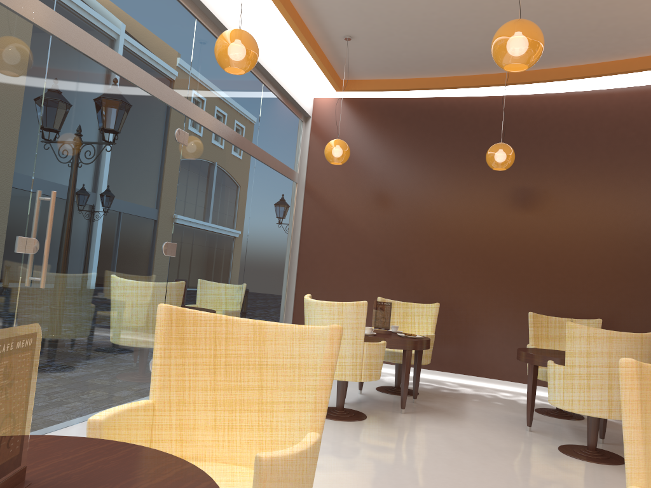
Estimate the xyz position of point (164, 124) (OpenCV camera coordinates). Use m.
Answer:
(-1.34, -1.00, 4.72)

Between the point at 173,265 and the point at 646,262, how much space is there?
5.25 meters

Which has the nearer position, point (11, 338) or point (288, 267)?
point (11, 338)

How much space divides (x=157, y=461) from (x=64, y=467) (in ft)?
0.68

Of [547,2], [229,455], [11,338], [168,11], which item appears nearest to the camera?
[11,338]

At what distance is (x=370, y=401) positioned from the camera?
221 inches

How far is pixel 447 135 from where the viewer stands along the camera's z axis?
7.67 metres

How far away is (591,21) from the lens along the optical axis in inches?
224

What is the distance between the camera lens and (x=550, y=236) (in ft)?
23.1

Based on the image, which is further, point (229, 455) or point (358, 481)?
point (358, 481)

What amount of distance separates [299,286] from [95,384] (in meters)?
4.22

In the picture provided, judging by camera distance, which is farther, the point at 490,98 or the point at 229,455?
the point at 490,98

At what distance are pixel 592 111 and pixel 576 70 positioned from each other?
1.85 ft

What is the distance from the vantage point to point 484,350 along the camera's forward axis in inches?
285

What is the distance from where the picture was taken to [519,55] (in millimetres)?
3208

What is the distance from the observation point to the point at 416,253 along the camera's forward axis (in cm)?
766

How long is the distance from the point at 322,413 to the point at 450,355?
19.3 ft

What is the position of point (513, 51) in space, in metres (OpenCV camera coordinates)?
(1.07, -1.10, 3.21)

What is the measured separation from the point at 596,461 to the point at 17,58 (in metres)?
4.70

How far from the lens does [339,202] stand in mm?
8023

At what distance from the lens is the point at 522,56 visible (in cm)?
321

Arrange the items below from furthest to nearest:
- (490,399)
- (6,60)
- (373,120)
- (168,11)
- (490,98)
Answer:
1. (373,120)
2. (490,98)
3. (490,399)
4. (168,11)
5. (6,60)

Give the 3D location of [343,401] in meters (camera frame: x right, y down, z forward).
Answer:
(0.16, 1.38, 4.91)
